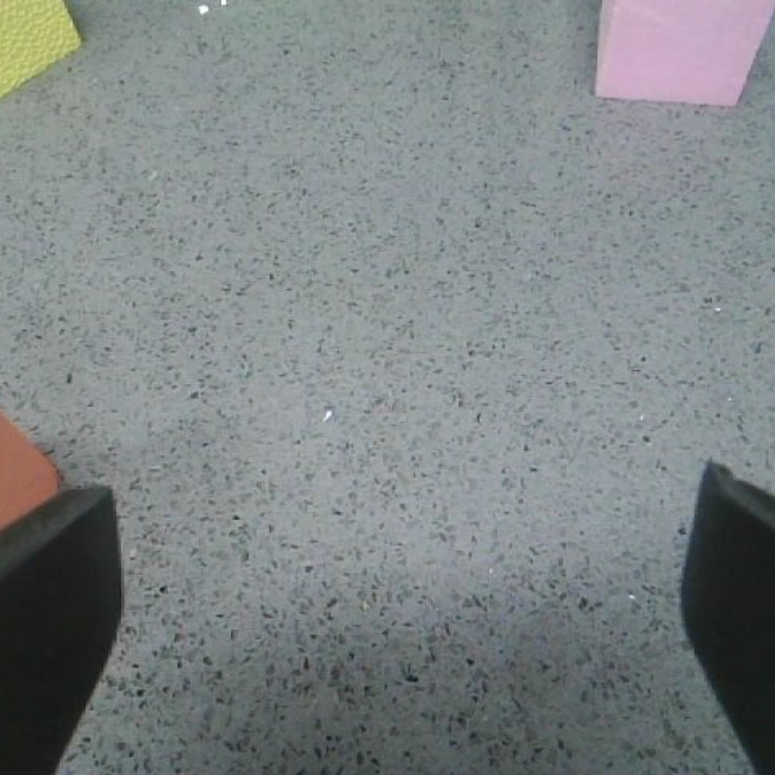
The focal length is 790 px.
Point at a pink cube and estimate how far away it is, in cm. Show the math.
Pixel: (664, 49)
Opposite edges: (599, 52), (754, 52)
Size in the image = 754 - 599 = 155 px
True size ~ 6.3 cm
Distance from the camera = focal length * true size / size in the image = 790 * 6.3 / 155 = 32.1 cm
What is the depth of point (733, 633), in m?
0.089
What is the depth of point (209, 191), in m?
0.346
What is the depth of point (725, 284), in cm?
30.7
